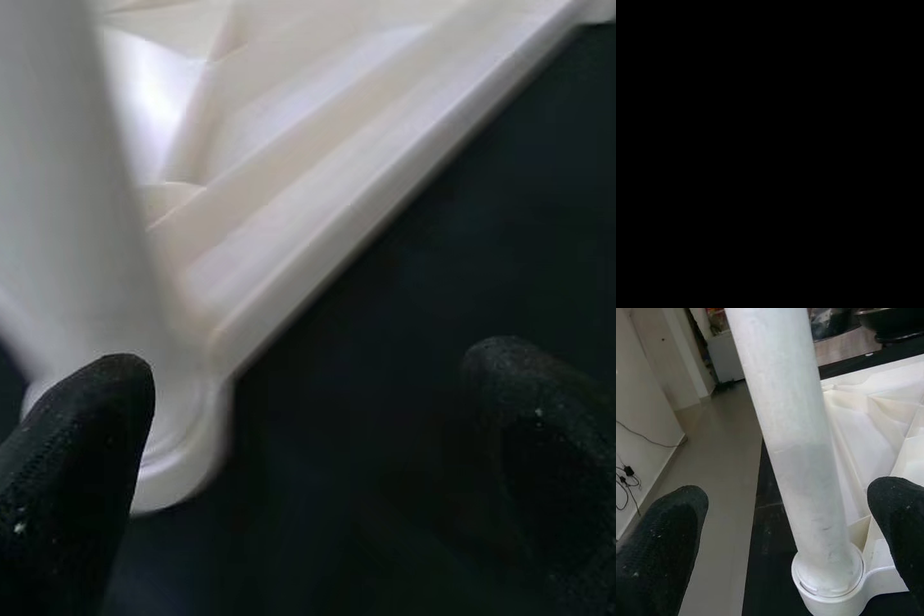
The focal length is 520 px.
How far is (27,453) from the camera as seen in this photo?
6.2cm

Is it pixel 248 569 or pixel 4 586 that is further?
pixel 248 569

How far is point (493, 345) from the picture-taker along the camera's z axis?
98 mm

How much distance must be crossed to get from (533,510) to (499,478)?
10 mm

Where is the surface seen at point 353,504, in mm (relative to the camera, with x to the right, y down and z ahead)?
(14, 63, 169)

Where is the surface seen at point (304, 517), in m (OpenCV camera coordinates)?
(-0.001, 0.066, 0.166)

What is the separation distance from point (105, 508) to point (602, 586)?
0.066 m

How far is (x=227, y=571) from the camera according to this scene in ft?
0.505

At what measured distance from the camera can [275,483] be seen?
16.9 cm

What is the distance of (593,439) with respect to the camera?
6.8 cm

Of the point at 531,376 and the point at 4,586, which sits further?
the point at 531,376

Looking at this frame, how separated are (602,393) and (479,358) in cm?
2.4

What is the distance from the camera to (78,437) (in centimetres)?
6.7

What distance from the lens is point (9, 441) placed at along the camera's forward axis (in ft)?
0.212

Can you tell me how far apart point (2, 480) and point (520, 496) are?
7.6 cm

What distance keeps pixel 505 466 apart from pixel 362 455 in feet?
0.305

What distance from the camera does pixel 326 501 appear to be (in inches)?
6.67

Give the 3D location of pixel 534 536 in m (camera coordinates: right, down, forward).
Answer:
(0.035, 0.035, 0.084)

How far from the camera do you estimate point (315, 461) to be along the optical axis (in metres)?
0.175

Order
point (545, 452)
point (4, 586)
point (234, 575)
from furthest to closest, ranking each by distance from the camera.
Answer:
1. point (234, 575)
2. point (545, 452)
3. point (4, 586)

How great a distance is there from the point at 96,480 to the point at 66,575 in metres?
0.012

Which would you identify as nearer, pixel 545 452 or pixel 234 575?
pixel 545 452

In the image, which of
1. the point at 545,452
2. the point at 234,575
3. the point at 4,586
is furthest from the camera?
the point at 234,575
